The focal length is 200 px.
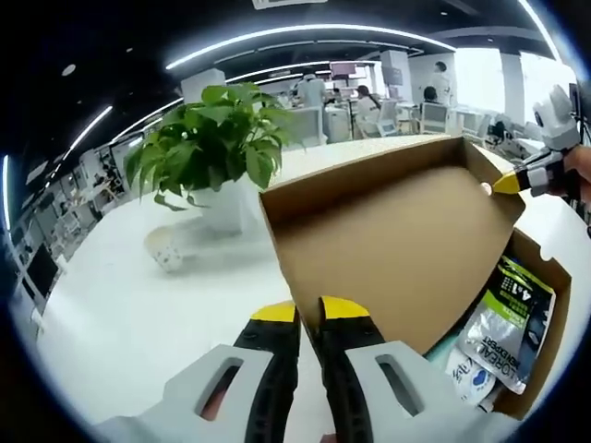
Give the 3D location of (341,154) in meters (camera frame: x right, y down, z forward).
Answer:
(0.148, -0.238, 0.748)

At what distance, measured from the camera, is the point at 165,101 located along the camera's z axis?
3716 millimetres

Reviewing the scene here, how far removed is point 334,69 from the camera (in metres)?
2.59

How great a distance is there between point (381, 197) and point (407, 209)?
0.03m

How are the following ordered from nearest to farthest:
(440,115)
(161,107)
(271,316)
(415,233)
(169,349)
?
(271,316)
(415,233)
(169,349)
(440,115)
(161,107)

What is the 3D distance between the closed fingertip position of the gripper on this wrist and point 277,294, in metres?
0.17

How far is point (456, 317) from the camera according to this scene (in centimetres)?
10.4

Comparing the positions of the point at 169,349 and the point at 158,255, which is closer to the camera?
the point at 169,349

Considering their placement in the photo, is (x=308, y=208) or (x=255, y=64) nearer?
(x=308, y=208)

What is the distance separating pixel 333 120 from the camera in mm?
2774

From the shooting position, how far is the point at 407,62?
395.0 cm

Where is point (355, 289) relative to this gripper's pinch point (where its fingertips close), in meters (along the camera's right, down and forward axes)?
(0.040, 0.005, 0.011)

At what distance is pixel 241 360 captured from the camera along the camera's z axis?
54 millimetres

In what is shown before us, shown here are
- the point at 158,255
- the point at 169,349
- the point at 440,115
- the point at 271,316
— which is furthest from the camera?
the point at 440,115

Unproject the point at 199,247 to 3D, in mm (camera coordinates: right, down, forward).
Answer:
(-233, 75, 391)

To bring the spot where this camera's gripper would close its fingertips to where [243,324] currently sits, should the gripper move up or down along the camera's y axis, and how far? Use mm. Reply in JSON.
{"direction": "down", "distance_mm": 103}

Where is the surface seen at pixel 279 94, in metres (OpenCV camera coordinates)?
(-0.750, -3.620, 5.111)

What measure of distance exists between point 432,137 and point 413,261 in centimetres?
108.5

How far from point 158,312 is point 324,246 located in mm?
334

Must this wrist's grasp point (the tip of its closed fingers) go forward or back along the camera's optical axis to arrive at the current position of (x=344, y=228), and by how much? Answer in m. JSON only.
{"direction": "forward", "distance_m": 0.040}

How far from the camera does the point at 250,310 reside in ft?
0.83

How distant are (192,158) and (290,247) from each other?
23.7 cm

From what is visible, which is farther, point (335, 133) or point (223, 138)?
point (335, 133)

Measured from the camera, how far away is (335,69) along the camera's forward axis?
2591 mm

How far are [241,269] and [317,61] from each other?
6.28m

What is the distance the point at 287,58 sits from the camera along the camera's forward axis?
14.377 feet

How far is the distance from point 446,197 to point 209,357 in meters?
0.25
